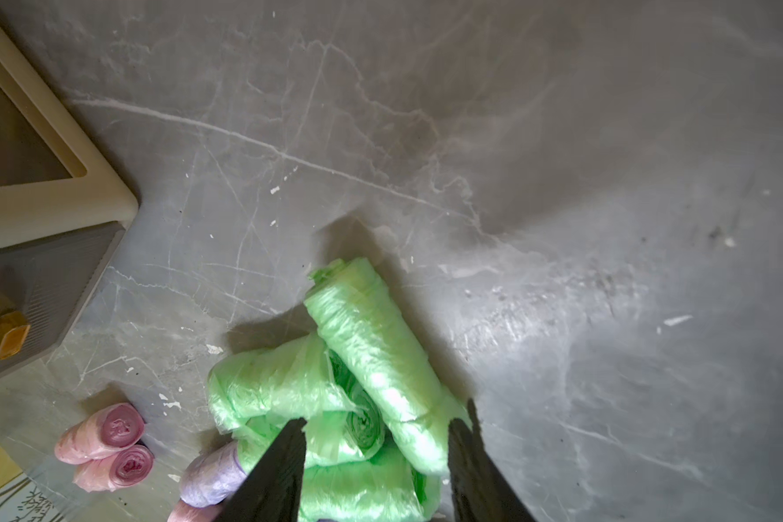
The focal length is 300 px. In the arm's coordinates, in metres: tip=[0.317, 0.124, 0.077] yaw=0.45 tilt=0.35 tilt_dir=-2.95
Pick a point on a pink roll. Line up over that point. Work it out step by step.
Pink roll: at (111, 430)
Spot straight below the gripper: (406, 342)
Error right in the picture: about -0.276 m
Error up in the picture: about -0.155 m
Picture right, in the arm's axes = (cos(yaw), sin(yaw)) = (cos(0.45), sin(0.45)) = (0.900, 0.435)
Picture up, in the arm's axes = (-sin(yaw), cos(yaw)) = (-0.435, 0.900)
Move = error right * picture right + error up * picture up = -0.276 * (0.900, 0.435) + (-0.155) * (-0.435, 0.900) = (-0.181, -0.260) m
Goal = tip + move = (0.317, 0.124) + (-0.181, -0.260) = (0.136, -0.136) m
Length of the move = sqrt((-0.181)^2 + (-0.260)^2) = 0.317 m
Lined up before moving (within 0.02 m)? 0.317 >= 0.02, so no
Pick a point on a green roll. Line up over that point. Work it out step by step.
Green roll: at (364, 329)
Spot straight below the gripper: (406, 342)
Error right in the picture: about -0.018 m
Error up in the picture: about 0.007 m
Picture right, in the arm's axes = (cos(yaw), sin(yaw)) = (cos(0.45), sin(0.45)) = (0.900, 0.435)
Picture up, in the arm's axes = (-sin(yaw), cos(yaw)) = (-0.435, 0.900)
Move = error right * picture right + error up * picture up = -0.018 * (0.900, 0.435) + 0.007 * (-0.435, 0.900) = (-0.019, -0.002) m
Goal = tip + move = (0.317, 0.124) + (-0.019, -0.002) = (0.298, 0.122) m
Length of the move = sqrt((-0.019)^2 + (-0.002)^2) = 0.019 m
Lined up before moving (within 0.02 m)? 0.019 < 0.02, so yes
